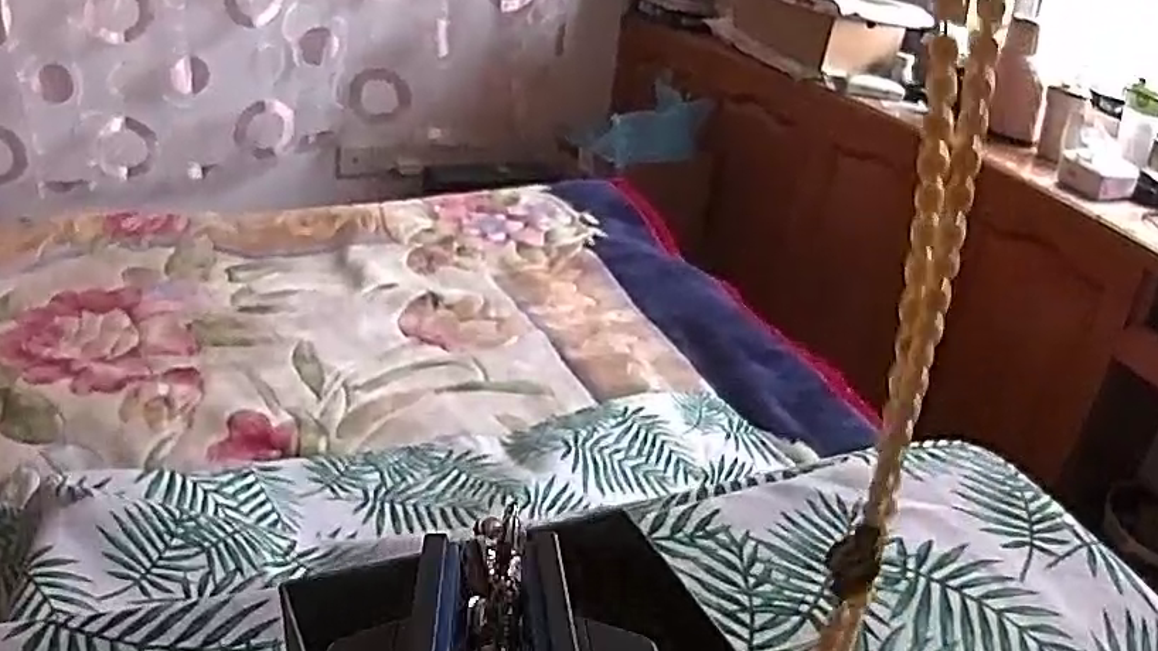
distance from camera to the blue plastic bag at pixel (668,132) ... 1881 mm
